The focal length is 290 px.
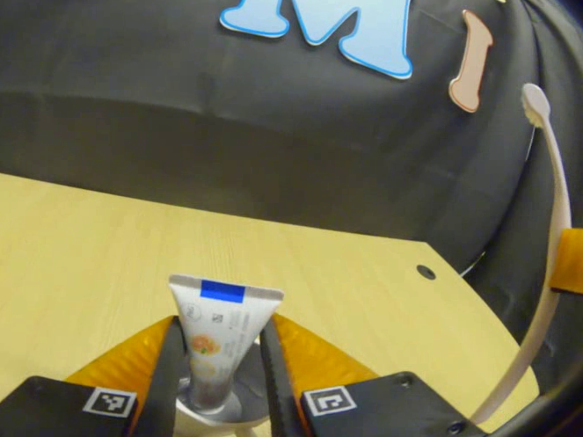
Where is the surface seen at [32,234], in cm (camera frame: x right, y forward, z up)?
(-33.5, 25.5, -3.2)

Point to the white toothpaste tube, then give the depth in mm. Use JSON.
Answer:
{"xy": [220, 335], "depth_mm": 108}

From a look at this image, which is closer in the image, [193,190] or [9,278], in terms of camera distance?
[9,278]

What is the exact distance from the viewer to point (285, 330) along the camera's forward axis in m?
0.124

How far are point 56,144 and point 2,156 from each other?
0.490 feet

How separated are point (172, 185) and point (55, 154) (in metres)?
0.241

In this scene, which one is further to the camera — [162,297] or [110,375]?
[162,297]

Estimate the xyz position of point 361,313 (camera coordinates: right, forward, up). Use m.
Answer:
(0.109, 0.383, -0.155)

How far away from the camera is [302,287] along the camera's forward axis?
1.305ft

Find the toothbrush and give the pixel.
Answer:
(562, 212)

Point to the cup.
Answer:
(222, 423)

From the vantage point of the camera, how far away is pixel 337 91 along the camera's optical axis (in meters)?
0.460

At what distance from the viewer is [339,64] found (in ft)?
1.422

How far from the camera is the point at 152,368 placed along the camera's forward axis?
0.079 metres

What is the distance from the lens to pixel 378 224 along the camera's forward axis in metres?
0.707

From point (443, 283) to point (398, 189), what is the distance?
10.77 inches

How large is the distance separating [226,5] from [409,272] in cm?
65.2

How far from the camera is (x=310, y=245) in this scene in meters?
0.532

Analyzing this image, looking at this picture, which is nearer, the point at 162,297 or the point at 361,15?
the point at 162,297

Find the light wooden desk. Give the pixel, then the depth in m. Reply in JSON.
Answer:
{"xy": [10, 293], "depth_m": 0.170}

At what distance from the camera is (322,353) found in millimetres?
103
